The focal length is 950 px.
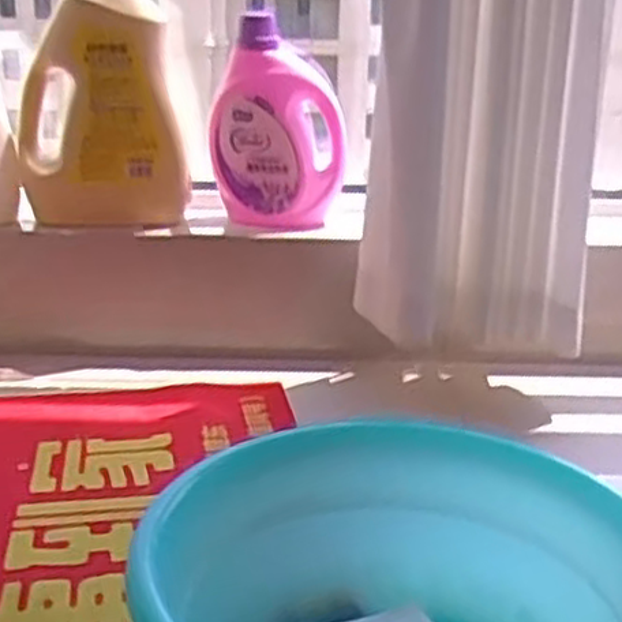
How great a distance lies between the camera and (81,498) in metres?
1.021

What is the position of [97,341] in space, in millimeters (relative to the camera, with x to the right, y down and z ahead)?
(-331, 48, 1475)

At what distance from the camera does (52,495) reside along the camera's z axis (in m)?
1.022

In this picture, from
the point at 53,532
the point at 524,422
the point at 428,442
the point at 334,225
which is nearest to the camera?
the point at 428,442

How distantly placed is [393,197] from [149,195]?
44.8 cm

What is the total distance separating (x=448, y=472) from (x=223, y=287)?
672mm

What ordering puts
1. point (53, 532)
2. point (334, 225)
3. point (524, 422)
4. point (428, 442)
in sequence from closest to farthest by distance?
1. point (428, 442)
2. point (53, 532)
3. point (524, 422)
4. point (334, 225)

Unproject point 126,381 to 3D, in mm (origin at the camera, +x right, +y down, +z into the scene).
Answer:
(-256, 97, 1315)

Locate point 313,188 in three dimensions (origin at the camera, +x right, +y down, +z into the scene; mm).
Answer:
(3, -173, 1338)

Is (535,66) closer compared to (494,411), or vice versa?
(535,66)

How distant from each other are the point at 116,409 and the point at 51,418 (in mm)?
82

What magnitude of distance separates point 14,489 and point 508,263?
2.073ft

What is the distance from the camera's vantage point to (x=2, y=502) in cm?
100.1

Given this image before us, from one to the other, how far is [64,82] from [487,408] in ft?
2.546

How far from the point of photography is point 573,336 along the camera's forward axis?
1184mm

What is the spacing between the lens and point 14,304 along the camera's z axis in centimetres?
147.8

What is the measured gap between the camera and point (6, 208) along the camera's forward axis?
4.754ft

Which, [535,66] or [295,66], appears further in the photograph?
[295,66]

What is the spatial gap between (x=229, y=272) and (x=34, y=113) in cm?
37.0

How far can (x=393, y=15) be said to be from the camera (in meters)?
1.014

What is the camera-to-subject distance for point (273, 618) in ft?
2.509

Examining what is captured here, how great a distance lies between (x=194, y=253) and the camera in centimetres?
139.7

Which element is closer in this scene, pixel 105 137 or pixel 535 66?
pixel 535 66
